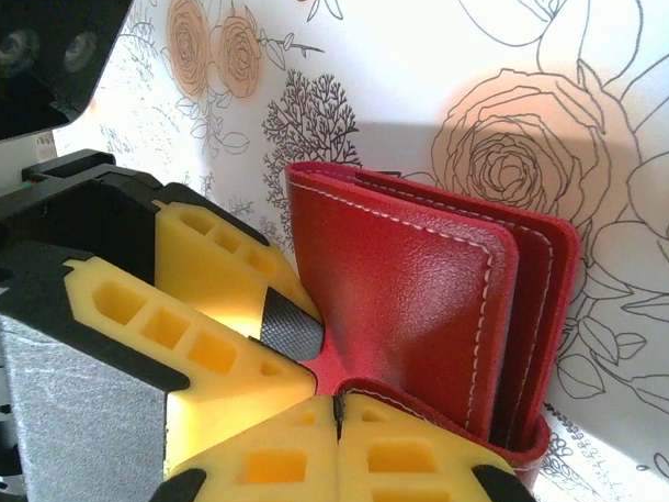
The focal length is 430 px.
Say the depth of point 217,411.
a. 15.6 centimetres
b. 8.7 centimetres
b.

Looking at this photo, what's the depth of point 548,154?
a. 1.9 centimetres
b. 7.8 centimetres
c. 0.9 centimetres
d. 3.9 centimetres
b.

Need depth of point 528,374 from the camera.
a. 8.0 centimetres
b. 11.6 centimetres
a.

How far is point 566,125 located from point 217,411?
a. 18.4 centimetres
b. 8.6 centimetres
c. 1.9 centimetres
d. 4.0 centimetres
b.

